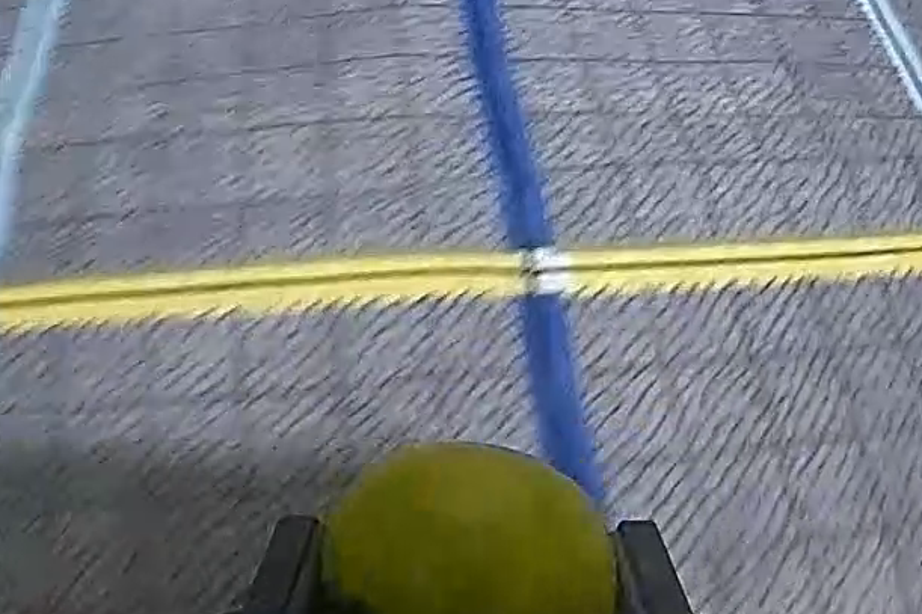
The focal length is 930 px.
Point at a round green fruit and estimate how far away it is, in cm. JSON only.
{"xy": [471, 571], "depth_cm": 9.4}
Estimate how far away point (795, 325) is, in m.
0.16
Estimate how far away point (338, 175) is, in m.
0.17
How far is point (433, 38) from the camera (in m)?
0.20
